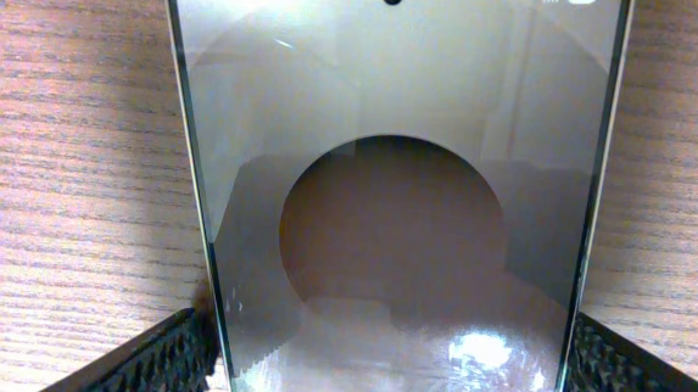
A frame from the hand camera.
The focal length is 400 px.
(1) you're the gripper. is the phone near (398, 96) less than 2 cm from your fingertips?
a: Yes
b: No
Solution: b: No
